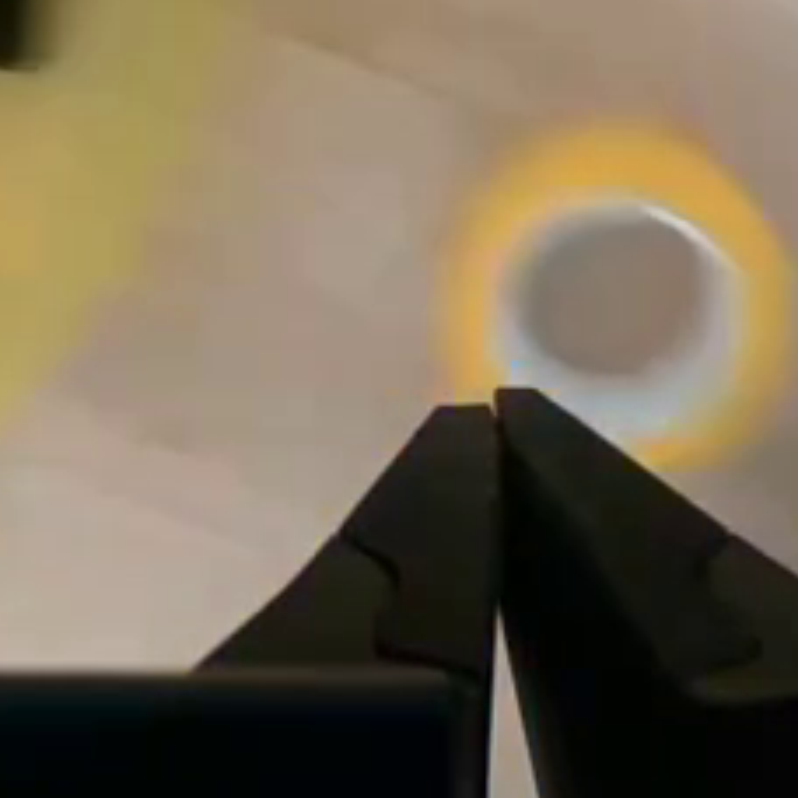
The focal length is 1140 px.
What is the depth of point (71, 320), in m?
0.248
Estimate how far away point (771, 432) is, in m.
0.223
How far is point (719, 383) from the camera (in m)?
0.219
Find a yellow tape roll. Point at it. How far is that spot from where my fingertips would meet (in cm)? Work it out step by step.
Where the fingertips would meet: pixel (487, 439), depth ≈ 10.9 cm
Yellow tape roll: pixel (600, 176), depth ≈ 21.5 cm
Ahead = object depth - fingertip depth = 21.5 - 10.9 = 10.6 cm
Right of the fingertips ≈ 3.2 cm
Down from the fingertips ≈ -3.2 cm
Total distance = sqrt(ahead^2 + right^2 + down^2) = sqrt(10.6^2 + 3.2^2 + (-3.2)^2) = 11.5 cm
